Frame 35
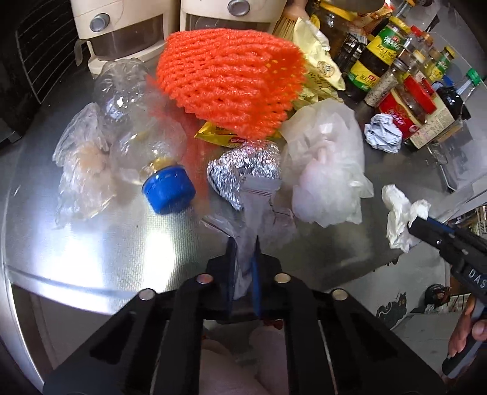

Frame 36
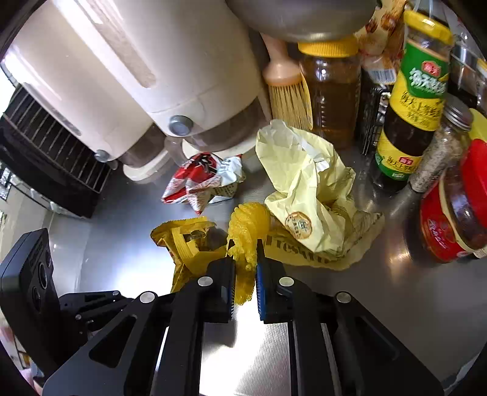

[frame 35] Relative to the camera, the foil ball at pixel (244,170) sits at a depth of 128 millimeters.
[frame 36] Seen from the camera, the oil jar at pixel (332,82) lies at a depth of 135 millimeters.
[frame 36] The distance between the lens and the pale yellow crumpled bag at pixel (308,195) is 116 millimeters.
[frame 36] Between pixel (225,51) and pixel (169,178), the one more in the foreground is pixel (225,51).
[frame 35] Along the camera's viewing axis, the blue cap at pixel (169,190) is 98 millimeters out.
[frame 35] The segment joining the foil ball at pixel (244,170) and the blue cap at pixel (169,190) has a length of 53 millimeters.
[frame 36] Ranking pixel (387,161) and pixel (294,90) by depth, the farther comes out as pixel (294,90).
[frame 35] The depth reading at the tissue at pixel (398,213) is 124 millimeters.
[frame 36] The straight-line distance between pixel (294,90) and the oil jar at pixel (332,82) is 60 millimeters.
